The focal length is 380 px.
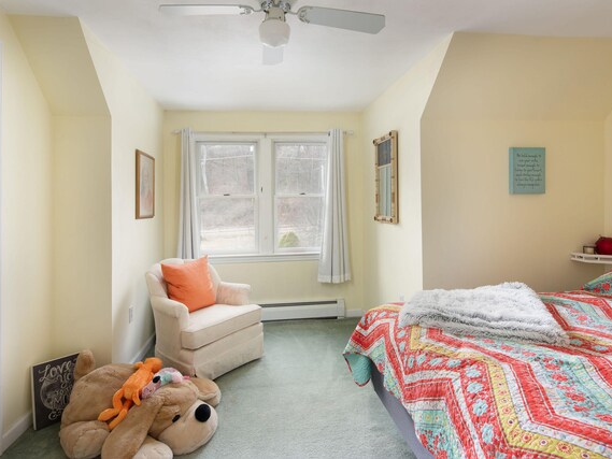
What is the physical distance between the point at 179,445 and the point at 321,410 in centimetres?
87

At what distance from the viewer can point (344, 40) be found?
95.5 inches

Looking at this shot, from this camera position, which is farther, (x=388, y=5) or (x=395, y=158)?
(x=395, y=158)

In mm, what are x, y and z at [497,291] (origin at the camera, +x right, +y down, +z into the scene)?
(1104, 360, 2208)

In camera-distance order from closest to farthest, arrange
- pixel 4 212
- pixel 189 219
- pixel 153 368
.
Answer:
pixel 4 212 → pixel 153 368 → pixel 189 219

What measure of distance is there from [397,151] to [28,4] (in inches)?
105

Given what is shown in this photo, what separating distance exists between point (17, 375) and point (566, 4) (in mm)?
3594

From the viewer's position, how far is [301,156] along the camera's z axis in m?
4.33

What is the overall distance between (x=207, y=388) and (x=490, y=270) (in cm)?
230

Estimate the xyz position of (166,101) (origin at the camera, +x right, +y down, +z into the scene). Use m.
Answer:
(-1.37, -1.25, 3.70)

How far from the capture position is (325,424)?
88.0 inches

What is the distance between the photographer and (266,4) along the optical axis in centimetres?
185

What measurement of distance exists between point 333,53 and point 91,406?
104 inches

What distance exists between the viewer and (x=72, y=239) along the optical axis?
8.24ft

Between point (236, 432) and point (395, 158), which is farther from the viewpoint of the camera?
point (395, 158)

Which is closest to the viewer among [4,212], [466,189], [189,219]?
[4,212]

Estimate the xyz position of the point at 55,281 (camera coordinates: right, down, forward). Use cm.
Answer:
(-166, 34, 249)

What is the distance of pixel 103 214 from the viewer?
2.54 metres

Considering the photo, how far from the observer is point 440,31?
2.33 m

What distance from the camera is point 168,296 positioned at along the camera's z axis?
119 inches

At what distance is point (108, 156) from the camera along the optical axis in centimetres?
254

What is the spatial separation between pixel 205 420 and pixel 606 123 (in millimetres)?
3681

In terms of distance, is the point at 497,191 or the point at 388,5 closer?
the point at 388,5
